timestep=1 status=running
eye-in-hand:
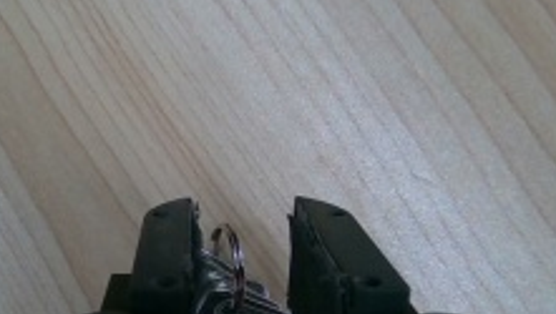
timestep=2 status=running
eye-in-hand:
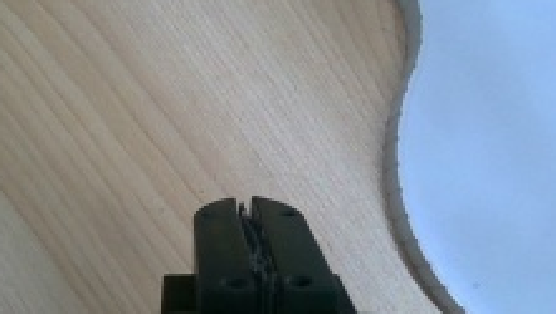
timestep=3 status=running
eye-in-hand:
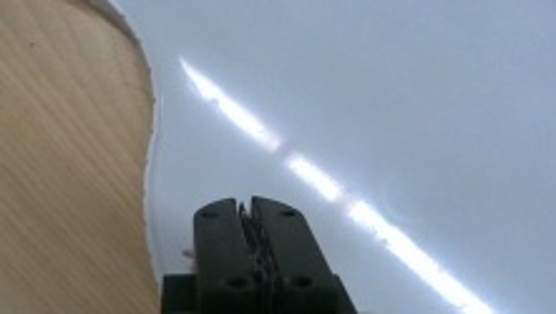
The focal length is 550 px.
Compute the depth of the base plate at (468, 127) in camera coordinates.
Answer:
18.6 centimeters
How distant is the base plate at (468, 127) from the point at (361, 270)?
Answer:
5.7 centimeters
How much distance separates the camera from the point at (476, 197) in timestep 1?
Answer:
13.9 centimeters
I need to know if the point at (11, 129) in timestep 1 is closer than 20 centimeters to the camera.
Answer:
yep
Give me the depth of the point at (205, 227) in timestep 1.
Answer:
13.4 centimeters
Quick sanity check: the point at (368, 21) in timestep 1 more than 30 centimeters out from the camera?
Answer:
nope
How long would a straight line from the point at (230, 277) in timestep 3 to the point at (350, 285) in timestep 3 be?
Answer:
9.9 centimeters
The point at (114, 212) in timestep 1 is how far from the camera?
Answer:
13.3 centimeters
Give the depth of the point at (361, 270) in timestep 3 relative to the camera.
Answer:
17.5 centimeters
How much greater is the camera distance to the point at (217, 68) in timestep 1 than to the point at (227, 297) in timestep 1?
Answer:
3.6 centimeters
